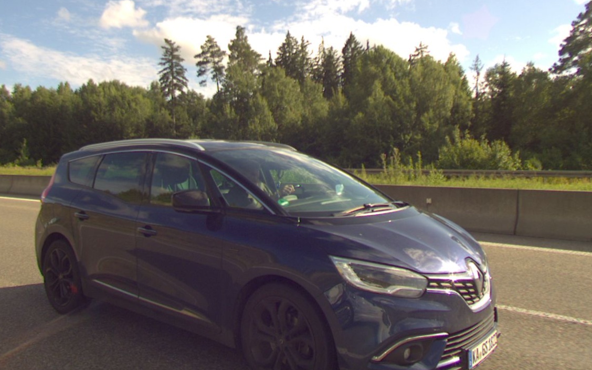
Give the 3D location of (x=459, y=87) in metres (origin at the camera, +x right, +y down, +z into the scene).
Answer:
(18.73, -10.94, 60.89)

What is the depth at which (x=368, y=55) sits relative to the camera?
222ft

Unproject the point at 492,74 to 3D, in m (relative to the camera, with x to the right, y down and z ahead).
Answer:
(24.27, -13.49, 65.92)

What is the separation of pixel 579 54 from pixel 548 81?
4.31 m

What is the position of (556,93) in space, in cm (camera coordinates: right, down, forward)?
(2633, -912, 5439)

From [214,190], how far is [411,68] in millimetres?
62700

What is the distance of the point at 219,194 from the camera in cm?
575

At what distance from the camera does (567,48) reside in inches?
2339

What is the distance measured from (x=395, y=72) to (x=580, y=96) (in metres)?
21.9

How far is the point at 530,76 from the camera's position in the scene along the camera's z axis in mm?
55379

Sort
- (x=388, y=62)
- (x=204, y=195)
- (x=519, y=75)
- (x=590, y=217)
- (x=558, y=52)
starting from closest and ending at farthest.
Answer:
(x=204, y=195)
(x=590, y=217)
(x=519, y=75)
(x=558, y=52)
(x=388, y=62)

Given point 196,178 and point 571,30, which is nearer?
point 196,178

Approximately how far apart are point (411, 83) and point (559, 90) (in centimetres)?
1714

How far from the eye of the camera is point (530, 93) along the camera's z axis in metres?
55.4

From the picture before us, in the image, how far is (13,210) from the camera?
48.9 feet

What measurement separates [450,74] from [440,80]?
1.65m

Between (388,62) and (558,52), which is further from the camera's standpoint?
(388,62)

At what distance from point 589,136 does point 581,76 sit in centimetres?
606

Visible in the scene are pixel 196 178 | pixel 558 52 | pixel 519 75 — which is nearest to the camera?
pixel 196 178

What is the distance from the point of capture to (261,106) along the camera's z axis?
74618 mm

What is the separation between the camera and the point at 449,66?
61566mm

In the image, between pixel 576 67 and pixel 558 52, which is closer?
pixel 576 67

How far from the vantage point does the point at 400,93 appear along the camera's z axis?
201ft
